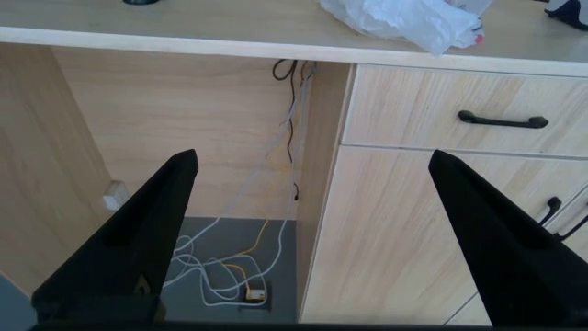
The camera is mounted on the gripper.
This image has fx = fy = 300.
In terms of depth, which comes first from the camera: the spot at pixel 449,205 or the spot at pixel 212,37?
The spot at pixel 449,205
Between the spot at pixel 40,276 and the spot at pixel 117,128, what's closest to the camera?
The spot at pixel 40,276
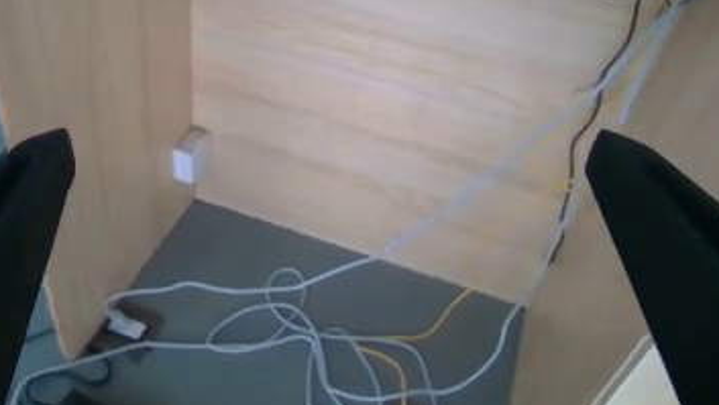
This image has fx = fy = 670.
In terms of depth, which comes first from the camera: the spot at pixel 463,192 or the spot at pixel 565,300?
The spot at pixel 565,300
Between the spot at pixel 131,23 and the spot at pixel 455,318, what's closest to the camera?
The spot at pixel 131,23
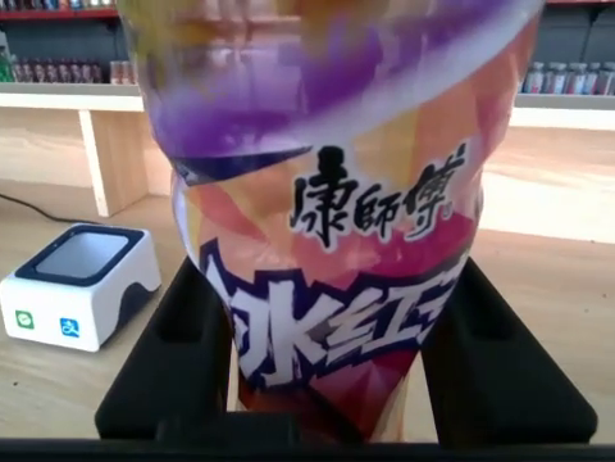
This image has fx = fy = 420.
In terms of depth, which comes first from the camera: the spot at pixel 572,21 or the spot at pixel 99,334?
The spot at pixel 99,334
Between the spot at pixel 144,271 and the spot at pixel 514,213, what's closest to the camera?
The spot at pixel 144,271
